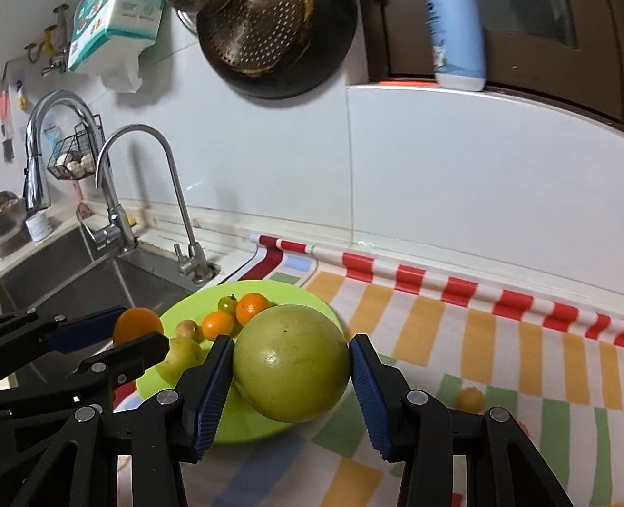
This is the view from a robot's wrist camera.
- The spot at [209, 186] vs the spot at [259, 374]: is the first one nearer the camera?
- no
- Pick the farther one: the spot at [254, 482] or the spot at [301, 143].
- the spot at [301, 143]
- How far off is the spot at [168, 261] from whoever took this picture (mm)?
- 508 mm
